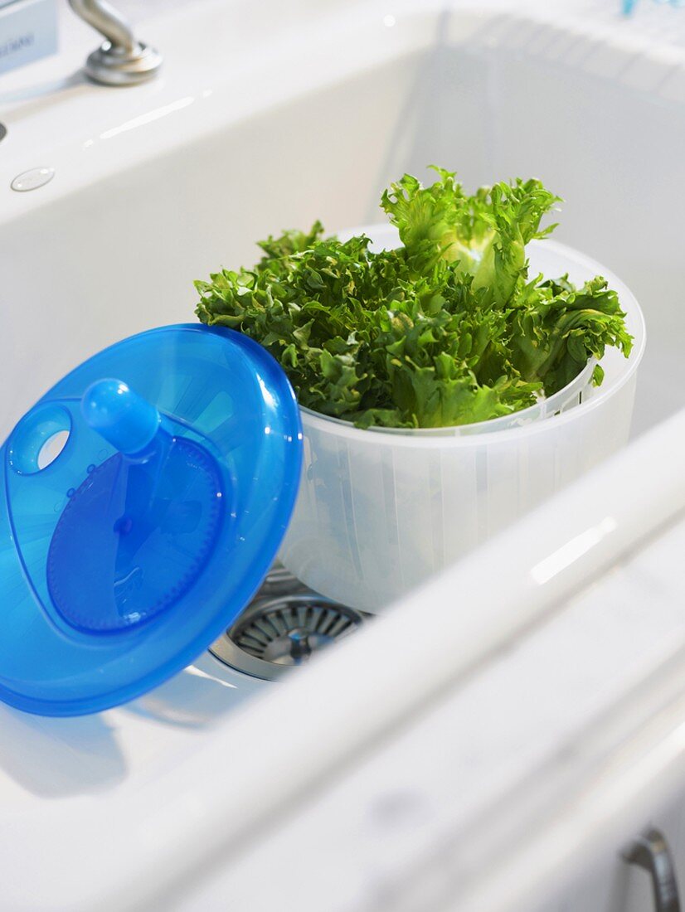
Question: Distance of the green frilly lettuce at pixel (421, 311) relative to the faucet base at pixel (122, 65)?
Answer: 38.7 cm

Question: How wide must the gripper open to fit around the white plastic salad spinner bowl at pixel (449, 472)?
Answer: 23.3 cm

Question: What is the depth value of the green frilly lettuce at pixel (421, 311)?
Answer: 89.8 cm

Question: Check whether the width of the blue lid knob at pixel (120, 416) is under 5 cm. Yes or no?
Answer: yes

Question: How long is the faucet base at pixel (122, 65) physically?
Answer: 5.3 cm

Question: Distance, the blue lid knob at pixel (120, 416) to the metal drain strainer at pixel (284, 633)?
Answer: 32.4 cm

